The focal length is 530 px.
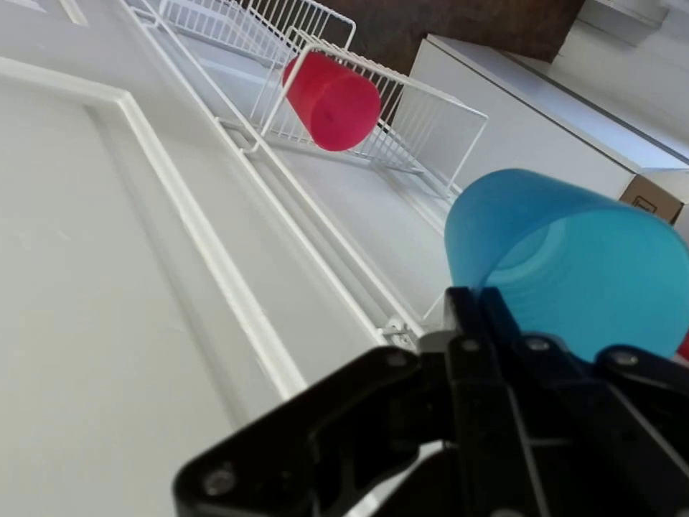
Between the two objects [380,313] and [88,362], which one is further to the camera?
[380,313]

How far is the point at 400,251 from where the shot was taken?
0.50m

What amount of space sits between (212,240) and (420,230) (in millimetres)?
269

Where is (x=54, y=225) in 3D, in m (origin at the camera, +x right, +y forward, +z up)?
(-0.170, 0.322, 0.020)

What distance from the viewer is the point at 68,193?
13.97 inches

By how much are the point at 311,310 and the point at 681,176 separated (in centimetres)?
110.4

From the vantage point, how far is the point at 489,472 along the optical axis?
7.6 centimetres

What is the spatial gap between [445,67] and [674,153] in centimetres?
65.4

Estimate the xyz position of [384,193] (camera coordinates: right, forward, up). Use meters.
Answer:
(0.048, 0.621, 0.077)

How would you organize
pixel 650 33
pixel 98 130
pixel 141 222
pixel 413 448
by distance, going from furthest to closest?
pixel 650 33 → pixel 98 130 → pixel 141 222 → pixel 413 448

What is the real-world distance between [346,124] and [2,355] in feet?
1.17

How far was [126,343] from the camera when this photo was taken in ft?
0.89

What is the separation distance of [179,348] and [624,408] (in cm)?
23.3

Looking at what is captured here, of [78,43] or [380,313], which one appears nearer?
[380,313]

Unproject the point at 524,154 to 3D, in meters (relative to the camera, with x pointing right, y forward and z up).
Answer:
(0.454, 1.303, 0.264)

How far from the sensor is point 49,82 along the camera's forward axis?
478 mm

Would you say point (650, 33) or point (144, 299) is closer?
point (144, 299)

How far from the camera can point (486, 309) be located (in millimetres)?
149

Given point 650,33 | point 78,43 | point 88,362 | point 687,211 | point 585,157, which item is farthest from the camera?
point 650,33

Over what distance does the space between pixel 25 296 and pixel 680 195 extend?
1.11 meters

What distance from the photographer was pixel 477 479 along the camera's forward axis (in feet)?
0.24

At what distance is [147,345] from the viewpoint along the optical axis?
0.27 meters

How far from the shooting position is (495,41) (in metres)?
1.74
